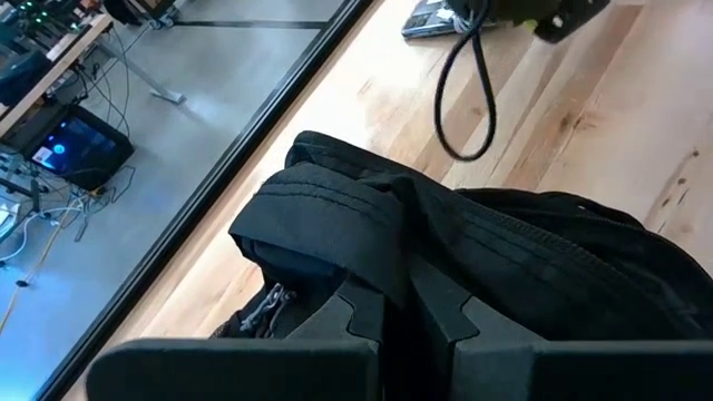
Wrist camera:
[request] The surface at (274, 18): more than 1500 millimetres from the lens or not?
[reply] Yes.
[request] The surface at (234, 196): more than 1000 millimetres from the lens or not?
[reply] No.
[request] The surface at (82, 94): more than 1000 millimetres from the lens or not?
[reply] Yes.
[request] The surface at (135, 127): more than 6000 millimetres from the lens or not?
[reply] No.
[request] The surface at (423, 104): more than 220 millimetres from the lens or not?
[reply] Yes.
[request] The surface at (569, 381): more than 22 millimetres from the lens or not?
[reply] Yes.
